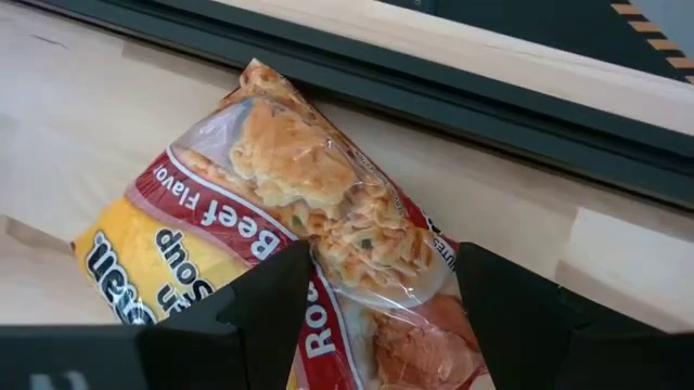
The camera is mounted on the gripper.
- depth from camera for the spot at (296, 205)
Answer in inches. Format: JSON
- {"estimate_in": 3.4}
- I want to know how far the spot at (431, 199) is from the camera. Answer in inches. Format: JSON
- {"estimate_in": 4.5}
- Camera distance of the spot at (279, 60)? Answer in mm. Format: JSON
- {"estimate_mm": 115}
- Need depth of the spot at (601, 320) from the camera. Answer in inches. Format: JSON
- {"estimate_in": 2.4}
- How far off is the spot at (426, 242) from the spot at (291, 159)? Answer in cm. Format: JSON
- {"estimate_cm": 4.0}
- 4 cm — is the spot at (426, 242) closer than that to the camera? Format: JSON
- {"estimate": false}
